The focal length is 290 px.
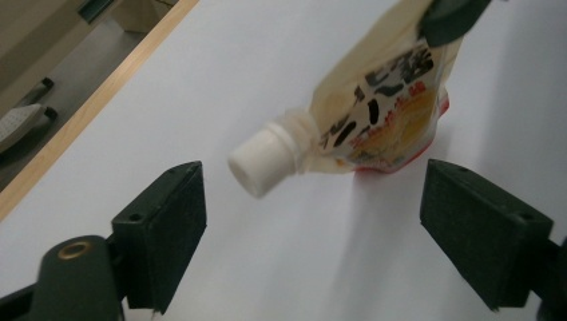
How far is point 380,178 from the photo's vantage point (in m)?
0.22

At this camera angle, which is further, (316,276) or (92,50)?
(92,50)

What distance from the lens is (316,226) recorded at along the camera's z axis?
0.713 feet

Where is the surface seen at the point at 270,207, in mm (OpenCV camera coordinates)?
(-11, 38, 236)

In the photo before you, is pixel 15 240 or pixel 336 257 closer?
pixel 336 257

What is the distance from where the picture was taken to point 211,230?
241mm

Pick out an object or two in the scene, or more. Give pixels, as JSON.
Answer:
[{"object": "cap", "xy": [261, 163]}]

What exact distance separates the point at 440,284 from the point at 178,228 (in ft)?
0.55

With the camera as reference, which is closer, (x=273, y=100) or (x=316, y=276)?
(x=316, y=276)

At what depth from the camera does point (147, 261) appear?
6.9cm

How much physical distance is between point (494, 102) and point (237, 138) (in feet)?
0.72

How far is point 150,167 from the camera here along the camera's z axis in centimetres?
29.7

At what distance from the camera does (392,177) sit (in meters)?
0.22

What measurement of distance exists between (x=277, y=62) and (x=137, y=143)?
0.18 m

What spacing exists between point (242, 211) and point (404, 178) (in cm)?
13.0

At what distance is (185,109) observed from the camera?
12.92 inches

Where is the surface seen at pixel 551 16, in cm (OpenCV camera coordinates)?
(23.0, -12.4, 24.8)

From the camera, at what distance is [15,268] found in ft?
0.93
